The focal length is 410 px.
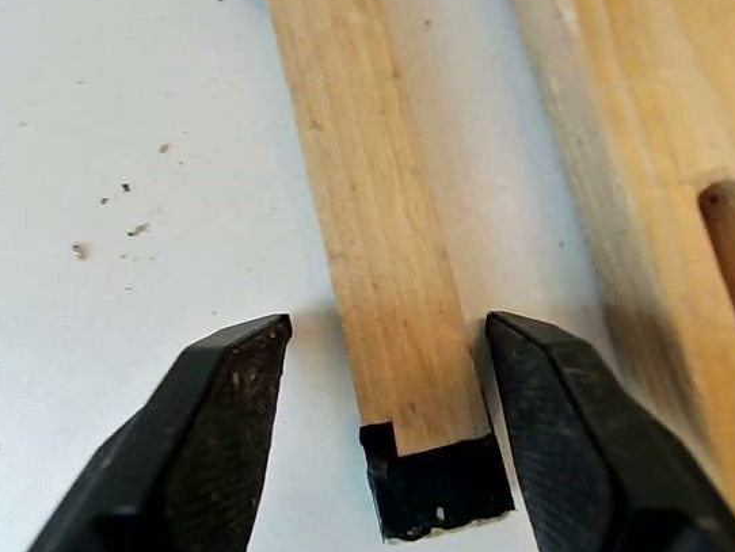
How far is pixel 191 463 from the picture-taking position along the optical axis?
2.29 inches

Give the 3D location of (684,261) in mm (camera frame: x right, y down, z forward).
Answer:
(65, -3, 83)

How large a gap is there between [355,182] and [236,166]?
1.44 inches

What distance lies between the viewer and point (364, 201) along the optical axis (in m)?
0.098

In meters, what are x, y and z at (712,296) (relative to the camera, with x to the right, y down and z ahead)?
(0.070, 0.004, 0.082)

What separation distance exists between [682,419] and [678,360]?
0.045 feet

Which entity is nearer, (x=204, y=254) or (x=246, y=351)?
(x=246, y=351)

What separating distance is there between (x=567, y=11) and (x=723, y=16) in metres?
0.037

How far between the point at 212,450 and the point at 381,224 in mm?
59

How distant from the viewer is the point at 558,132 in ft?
0.364

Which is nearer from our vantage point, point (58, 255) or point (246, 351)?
point (246, 351)

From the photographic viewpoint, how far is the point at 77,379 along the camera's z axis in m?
0.105

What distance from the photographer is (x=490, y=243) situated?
11.1 cm

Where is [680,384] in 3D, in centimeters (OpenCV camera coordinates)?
(6.5, 2.2, 8.3)

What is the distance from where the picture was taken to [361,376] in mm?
91

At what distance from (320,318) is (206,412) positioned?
0.159 ft

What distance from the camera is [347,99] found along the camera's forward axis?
102 mm

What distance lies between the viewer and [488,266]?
110 mm

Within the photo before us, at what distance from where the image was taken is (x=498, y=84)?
0.117 metres

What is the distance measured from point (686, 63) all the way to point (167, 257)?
133 mm
